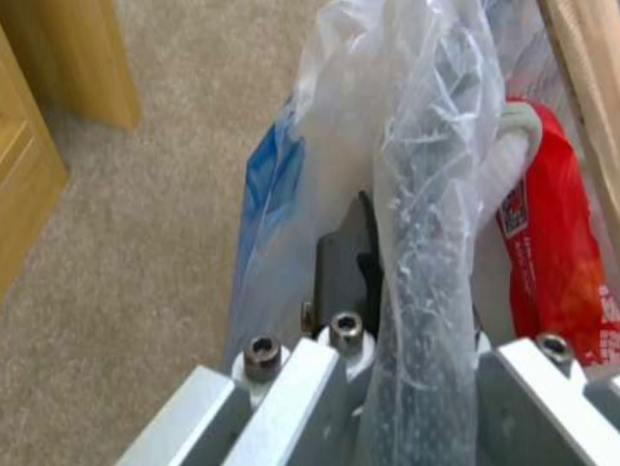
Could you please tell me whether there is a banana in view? No, there isn't.
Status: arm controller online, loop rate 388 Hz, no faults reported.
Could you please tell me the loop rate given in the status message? 388 Hz
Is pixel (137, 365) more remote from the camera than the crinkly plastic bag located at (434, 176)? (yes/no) yes
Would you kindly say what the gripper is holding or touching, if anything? It appears to be holding or touching crinkled clear plastic.
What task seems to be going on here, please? Handling clear plastic packaging
